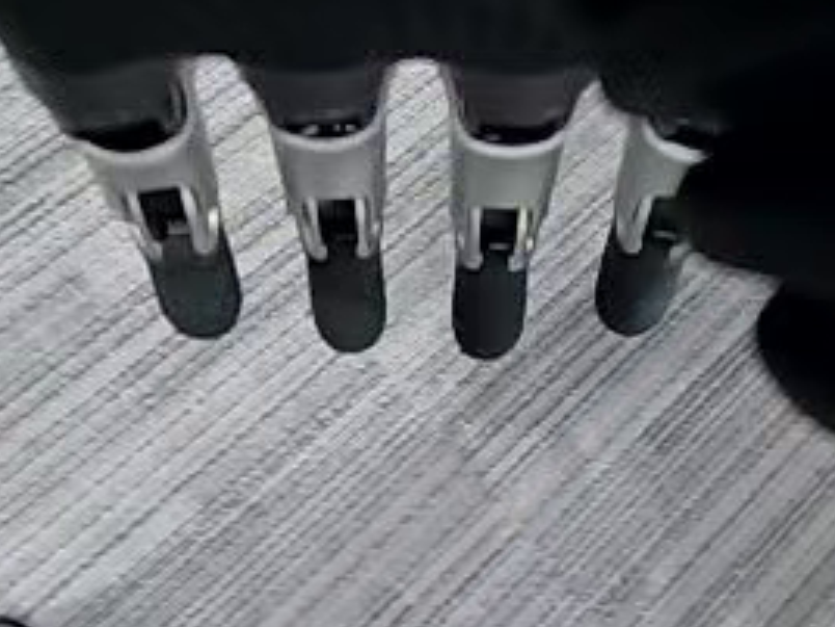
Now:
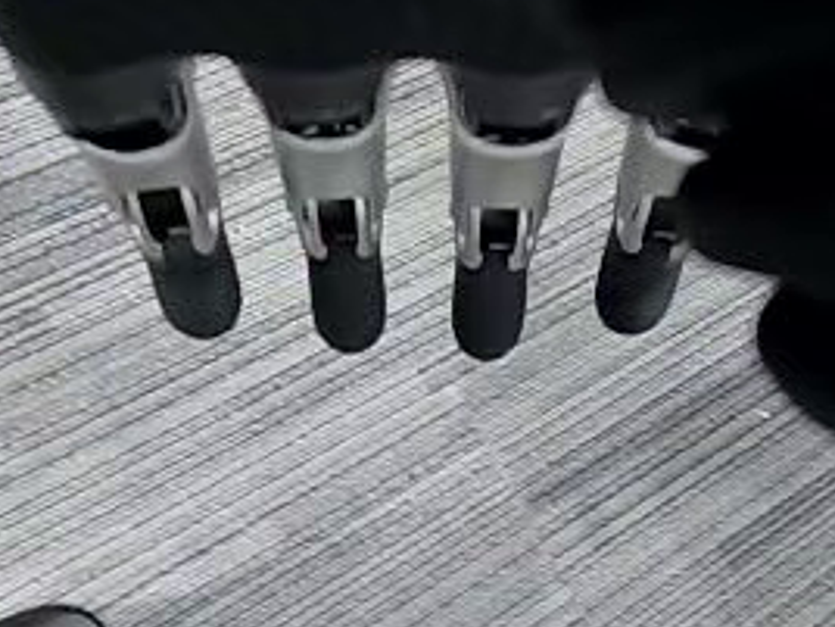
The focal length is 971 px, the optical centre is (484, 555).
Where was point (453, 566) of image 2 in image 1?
[380, 504]
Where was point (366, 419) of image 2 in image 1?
[258, 375]
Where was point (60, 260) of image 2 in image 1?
out of view
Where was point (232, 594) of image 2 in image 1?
[159, 574]
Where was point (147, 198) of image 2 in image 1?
on the gripper
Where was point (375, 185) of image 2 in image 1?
on the gripper
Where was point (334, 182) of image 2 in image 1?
on the gripper
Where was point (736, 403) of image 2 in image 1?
hidden
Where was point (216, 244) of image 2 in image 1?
on the gripper
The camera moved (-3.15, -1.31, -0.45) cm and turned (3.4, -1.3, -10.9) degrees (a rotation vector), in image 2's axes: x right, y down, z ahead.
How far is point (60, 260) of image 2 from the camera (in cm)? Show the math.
Match in image 1: out of view, so can't triangulate
Estimated depth ≈ 59.3 cm
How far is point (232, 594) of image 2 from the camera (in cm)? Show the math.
Match in image 1: (159, 574)
Lens distortion: small
Without the rotation = (159, 574) rotated by (-3.4, 1.3, 10.9) degrees = (180, 572)
Disparity in x = 180 - 232 = -52 px
Pixels from centre = 180 - 484 = -304 px
Depth = (focal length · move right - pixels from centre · move ahead) / disparity = (971 · (-3.15) - (-304) · (-0.45)) / (-52) = (-3058.65 - 136.8) / (-52) = -3195.45 / (-52) = 61.5 cm
